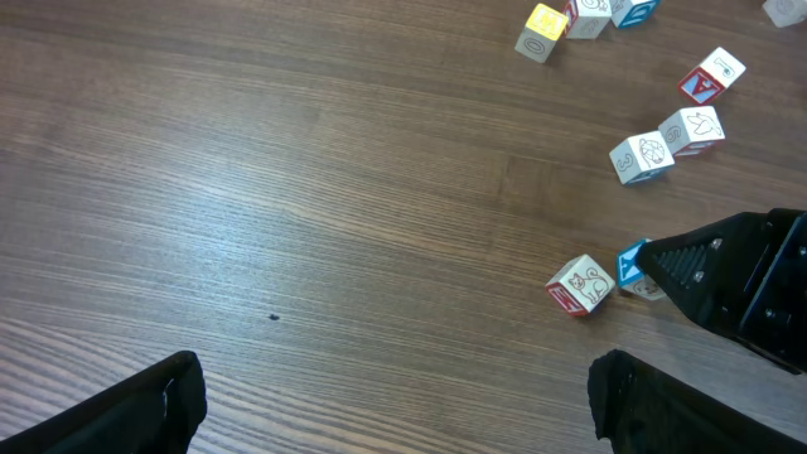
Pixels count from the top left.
Suppose a fan blew on the cat cube @ (581, 284) from the side that faces away from the centre of the picture. Which way would it get pushed, left or right?
A) left
B) right
A
Of the left or right border of the picture, which does the cat cube @ (581, 284) sit nearer to?
A) right
B) left
A
If the goal is to get the bird cube @ (545, 27) nearer the photo's vertical midline, should I tap its right or left side?
A) right
B) left
A
